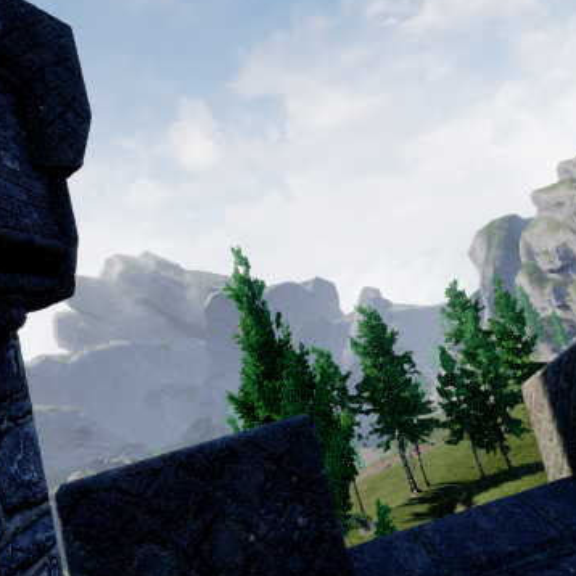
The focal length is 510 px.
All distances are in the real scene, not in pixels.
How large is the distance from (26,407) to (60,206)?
2.06 metres

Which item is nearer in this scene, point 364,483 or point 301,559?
point 301,559

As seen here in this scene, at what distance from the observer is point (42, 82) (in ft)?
18.1

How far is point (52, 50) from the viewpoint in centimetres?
564

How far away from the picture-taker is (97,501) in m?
2.82

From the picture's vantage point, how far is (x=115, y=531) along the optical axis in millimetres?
2824

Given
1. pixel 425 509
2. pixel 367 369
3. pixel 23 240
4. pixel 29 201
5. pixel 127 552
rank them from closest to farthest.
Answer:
pixel 127 552
pixel 23 240
pixel 29 201
pixel 425 509
pixel 367 369

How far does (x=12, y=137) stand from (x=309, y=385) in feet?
20.3

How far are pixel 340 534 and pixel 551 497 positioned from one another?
143 cm

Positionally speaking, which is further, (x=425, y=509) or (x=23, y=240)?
(x=425, y=509)

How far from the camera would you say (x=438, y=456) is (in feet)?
153

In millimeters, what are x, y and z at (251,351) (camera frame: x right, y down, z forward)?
(-599, 1037, 9319)

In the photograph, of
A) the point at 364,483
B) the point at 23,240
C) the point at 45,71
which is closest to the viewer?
the point at 23,240

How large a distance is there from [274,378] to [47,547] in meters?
4.40

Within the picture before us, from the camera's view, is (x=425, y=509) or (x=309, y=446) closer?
(x=309, y=446)

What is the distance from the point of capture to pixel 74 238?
5745mm

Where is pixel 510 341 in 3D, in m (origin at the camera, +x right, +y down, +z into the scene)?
(17.37, 3.90, 39.82)

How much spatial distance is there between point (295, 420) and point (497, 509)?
1.53m

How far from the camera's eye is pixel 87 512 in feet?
9.26

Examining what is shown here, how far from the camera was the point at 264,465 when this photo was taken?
2834 millimetres

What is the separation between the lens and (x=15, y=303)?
4.75 metres

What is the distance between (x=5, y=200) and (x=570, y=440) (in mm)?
4856

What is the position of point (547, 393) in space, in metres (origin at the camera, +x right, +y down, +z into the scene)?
(1.83, 0.71, 3.63)
